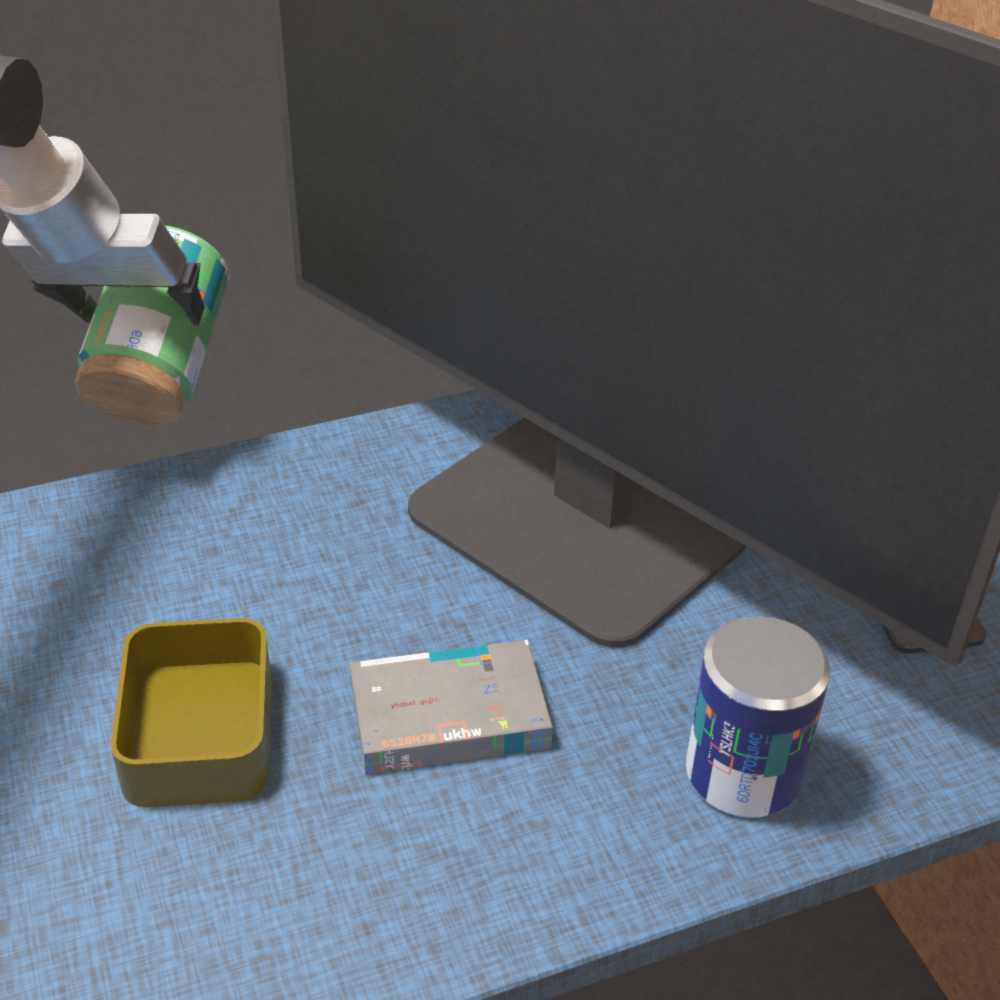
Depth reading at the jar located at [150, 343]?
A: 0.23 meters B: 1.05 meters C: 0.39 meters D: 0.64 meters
B
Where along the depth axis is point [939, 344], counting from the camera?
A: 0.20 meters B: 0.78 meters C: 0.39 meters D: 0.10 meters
B
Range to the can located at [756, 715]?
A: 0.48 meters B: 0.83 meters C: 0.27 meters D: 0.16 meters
B
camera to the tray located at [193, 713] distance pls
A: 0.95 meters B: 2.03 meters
A
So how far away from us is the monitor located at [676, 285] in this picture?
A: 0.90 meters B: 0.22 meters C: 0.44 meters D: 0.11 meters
A
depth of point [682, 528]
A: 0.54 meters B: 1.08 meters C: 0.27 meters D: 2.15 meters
B
